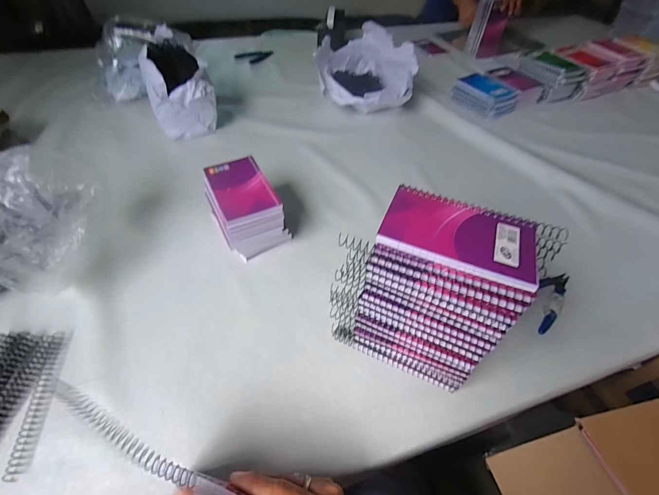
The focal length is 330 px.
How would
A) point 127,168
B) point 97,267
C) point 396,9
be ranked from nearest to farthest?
1. point 97,267
2. point 127,168
3. point 396,9

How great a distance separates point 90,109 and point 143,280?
537mm

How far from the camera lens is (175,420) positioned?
1.173ft

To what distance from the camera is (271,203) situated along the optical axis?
1.523ft

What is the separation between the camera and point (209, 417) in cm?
36.3

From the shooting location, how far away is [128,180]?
2.030 feet

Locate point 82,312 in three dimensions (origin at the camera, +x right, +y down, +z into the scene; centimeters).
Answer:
(-32.6, 8.5, 44.0)

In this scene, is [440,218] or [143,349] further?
[143,349]

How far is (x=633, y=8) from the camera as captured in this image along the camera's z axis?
1.079 metres

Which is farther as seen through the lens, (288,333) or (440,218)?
(288,333)

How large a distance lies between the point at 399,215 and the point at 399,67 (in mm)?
628

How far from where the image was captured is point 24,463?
0.326 m

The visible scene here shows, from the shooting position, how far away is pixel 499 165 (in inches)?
26.91

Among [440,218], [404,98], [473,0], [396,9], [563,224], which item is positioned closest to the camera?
[440,218]

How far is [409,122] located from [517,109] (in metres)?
0.300

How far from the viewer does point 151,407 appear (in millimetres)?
364

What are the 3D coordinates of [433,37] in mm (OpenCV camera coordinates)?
(358, -721, 1145)

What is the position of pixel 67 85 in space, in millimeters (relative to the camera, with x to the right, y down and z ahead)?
(-642, -396, 817)

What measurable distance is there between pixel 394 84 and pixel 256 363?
716 millimetres

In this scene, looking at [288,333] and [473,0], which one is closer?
[288,333]

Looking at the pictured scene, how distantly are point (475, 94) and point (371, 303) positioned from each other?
72.2cm

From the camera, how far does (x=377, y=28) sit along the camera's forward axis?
81.2 centimetres

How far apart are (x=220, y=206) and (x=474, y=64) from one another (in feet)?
3.143
